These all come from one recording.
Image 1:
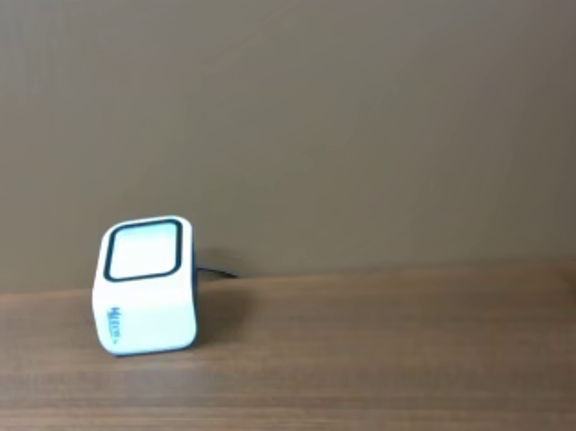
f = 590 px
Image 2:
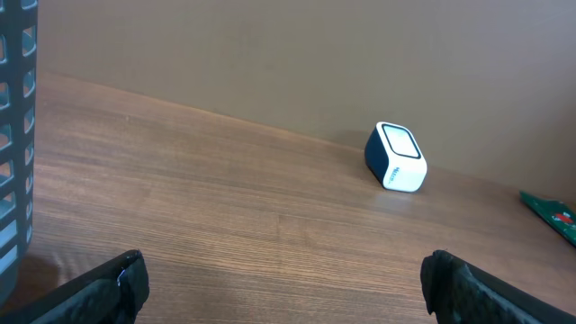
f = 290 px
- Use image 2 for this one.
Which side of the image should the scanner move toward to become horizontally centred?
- left
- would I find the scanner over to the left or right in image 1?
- left
